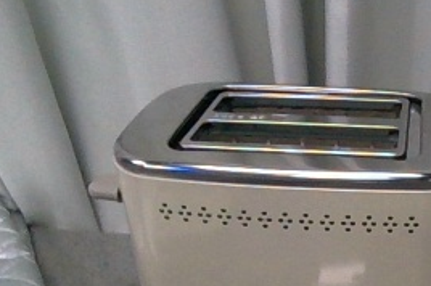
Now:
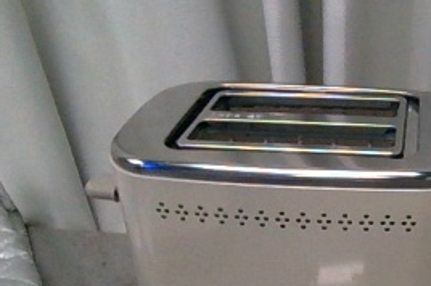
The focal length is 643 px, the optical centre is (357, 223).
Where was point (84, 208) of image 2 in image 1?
[86, 208]
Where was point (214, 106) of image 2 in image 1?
[217, 107]
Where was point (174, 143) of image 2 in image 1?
[177, 144]
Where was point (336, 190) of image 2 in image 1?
[339, 191]
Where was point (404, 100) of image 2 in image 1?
[407, 101]
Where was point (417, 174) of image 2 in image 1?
[419, 175]
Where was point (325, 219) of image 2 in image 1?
[328, 220]
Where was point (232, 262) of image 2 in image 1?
[235, 263]
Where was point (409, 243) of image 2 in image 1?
[411, 244]
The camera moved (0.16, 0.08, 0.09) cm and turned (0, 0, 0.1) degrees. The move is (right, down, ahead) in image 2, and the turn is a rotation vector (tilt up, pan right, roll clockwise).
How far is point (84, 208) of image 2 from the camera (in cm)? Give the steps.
Match in image 1: (86, 208)
Lens distortion: small
With the camera's turn undone = (86, 208) rotated by (0, 0, -0.1) degrees = (86, 208)
Shift in x = 86 - 84 = 2 px, too small to triangulate
Depth by eye ≈ 67.8 cm
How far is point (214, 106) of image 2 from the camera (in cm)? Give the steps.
Match in image 1: (217, 107)
Lens distortion: small
With the camera's turn undone = (217, 107) rotated by (0, 0, -0.1) degrees = (217, 107)
Shift in x = 217 - 214 = 3 px, too small to triangulate
Depth by eye ≈ 48.3 cm
